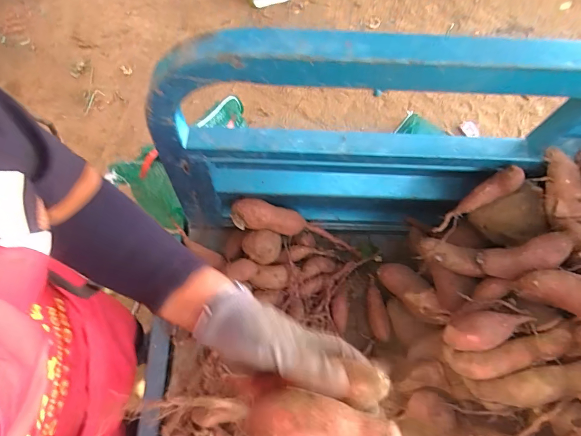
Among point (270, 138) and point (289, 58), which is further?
point (270, 138)

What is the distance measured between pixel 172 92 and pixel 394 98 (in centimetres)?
164.6

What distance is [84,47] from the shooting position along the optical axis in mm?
2211

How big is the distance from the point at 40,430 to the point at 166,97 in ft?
1.097

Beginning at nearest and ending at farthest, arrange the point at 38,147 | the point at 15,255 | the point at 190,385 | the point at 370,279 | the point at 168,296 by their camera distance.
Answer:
the point at 15,255 < the point at 38,147 < the point at 168,296 < the point at 190,385 < the point at 370,279

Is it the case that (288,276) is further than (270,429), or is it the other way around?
(288,276)

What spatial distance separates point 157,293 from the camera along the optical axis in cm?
33.1

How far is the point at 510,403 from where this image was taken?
1.596 ft

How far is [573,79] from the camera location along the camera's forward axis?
1.233ft

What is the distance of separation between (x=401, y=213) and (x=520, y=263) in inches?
9.26

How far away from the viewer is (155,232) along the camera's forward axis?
0.342m

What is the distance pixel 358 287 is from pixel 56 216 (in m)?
0.544

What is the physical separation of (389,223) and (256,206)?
0.979 ft

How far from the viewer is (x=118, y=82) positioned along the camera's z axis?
1856 millimetres

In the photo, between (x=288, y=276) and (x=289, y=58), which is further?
(x=288, y=276)

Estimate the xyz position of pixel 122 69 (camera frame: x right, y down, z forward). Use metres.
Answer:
(-0.972, -0.857, 2.000)

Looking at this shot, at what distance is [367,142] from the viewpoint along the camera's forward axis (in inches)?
20.03

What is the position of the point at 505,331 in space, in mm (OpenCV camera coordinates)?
(288, 153, 500)

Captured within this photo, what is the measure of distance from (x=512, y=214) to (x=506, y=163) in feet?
0.250

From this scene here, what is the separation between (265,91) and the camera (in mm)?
1902

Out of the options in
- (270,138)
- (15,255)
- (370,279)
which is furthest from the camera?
(370,279)

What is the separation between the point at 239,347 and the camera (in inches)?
12.21

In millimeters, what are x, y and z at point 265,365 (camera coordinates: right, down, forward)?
(-22, 126, 305)
